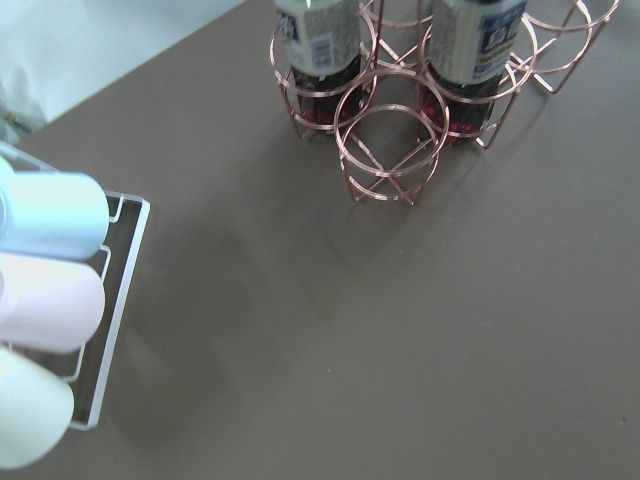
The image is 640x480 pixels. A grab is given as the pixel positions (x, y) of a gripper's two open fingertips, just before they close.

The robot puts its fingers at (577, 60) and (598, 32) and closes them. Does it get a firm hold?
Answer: No

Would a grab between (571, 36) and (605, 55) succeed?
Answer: Yes

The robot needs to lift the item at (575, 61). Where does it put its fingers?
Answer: [[574, 39], [600, 56]]

